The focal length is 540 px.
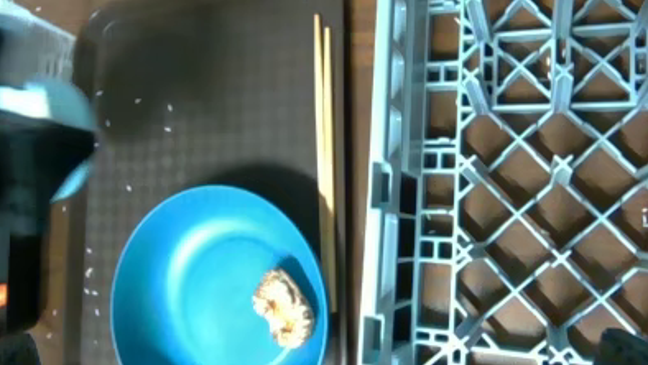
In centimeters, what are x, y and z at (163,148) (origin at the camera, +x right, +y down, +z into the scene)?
(-15.5, -3.3, 51.5)

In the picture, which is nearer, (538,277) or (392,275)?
(392,275)

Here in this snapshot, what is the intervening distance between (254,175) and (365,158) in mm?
104

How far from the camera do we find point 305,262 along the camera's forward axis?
0.429m

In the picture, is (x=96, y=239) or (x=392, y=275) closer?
(x=392, y=275)

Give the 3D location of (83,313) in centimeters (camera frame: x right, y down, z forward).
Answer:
(-24.2, 13.1, 53.2)

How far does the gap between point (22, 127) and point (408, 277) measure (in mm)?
277

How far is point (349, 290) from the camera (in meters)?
0.428

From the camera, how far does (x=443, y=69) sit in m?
0.409

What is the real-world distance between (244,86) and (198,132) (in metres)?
0.062

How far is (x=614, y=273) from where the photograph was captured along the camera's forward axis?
360 millimetres

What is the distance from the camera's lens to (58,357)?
538 mm

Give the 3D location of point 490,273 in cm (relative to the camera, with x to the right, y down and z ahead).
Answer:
(12.1, 6.6, 38.9)

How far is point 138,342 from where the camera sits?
46.1 centimetres

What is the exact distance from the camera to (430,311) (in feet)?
1.315

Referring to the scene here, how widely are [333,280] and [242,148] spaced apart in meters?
0.145

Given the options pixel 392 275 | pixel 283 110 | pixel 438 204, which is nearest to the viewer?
pixel 392 275

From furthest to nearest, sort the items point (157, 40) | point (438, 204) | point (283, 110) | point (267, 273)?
point (157, 40), point (283, 110), point (267, 273), point (438, 204)

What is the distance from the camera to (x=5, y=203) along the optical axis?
0.322 metres

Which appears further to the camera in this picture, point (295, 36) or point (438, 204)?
point (295, 36)

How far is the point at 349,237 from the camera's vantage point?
0.435 meters

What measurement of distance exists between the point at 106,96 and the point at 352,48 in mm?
269

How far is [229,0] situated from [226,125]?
12.1 cm
